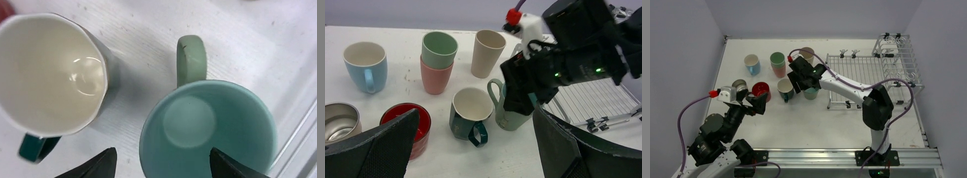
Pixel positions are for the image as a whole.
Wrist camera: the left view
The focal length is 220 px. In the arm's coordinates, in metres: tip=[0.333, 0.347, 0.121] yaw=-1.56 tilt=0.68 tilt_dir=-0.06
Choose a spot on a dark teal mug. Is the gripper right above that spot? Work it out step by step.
Dark teal mug: at (45, 74)
Going straight down, the gripper lands at: (157, 116)
Offset right in the picture ≈ -0.092 m
Offset up in the picture ≈ 0.050 m
Picture right, in the arm's axes = (cos(yaw), sin(yaw)) = (cos(-1.56), sin(-1.56)) = (0.011, -1.000)
Picture up, in the arm's axes = (-sin(yaw), cos(yaw)) = (1.000, 0.011)
Move = offset right · picture right + offset up · picture up = -0.092 · (0.011, -1.000) + 0.050 · (1.000, 0.011) = (0.049, 0.093) m
Target = tip + move = (0.333, 0.347) + (0.049, 0.093) = (0.382, 0.440) m
Distance to move = √(0.049² + 0.093²) = 0.105 m
Lined up (within 0.02 m)? 0.105 ≥ 0.02, so no
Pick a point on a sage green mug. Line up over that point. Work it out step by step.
Sage green mug: at (203, 145)
Going straight down, the gripper lands at: (157, 116)
Offset right in the picture ≈ 0.053 m
Offset up in the picture ≈ -0.031 m
Picture right, in the arm's axes = (cos(yaw), sin(yaw)) = (cos(-1.56), sin(-1.56)) = (0.011, -1.000)
Picture up, in the arm's axes = (-sin(yaw), cos(yaw)) = (1.000, 0.011)
Move = offset right · picture right + offset up · picture up = 0.053 · (0.011, -1.000) + (-0.031) · (1.000, 0.011) = (-0.030, -0.053) m
Target = tip + move = (0.333, 0.347) + (-0.030, -0.053) = (0.303, 0.294) m
Distance to move = √((-0.030)² + (-0.053)²) = 0.061 m
Lined up already (within 0.02 m)? 0.061 ≥ 0.02, so no
